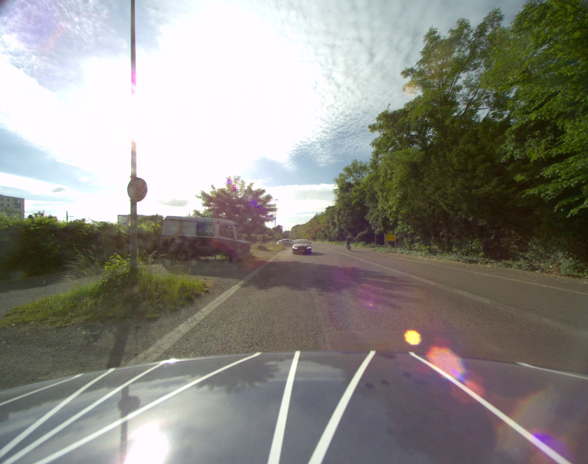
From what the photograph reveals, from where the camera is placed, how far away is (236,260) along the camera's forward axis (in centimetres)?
1350

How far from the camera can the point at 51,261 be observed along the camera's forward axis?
8648 millimetres

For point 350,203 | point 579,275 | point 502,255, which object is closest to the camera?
point 579,275

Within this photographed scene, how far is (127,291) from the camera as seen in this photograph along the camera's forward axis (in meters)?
4.92

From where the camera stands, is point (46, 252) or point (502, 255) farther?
point (502, 255)

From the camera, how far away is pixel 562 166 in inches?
290

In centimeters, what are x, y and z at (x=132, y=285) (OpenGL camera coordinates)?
(-370, -123, -512)

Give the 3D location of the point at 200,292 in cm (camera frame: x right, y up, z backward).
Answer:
(-274, -178, -646)

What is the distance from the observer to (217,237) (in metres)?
13.6

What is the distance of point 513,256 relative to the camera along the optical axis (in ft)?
30.9

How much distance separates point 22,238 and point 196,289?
6507mm

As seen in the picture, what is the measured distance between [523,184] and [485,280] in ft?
12.0

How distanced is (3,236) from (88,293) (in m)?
5.44

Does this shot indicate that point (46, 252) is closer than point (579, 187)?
No

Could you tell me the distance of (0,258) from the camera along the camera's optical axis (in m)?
7.06

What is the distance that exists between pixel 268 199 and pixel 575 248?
14951 mm

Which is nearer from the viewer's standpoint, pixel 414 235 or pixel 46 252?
pixel 46 252

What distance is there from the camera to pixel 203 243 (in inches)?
530

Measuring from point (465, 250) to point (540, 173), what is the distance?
17.8 feet

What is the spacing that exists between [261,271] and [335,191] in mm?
49047

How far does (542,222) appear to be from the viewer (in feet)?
28.2

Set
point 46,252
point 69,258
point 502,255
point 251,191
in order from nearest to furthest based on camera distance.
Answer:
point 46,252 < point 69,258 < point 502,255 < point 251,191

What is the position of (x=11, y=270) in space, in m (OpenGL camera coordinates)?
(-8.99, -1.25, -7.20)
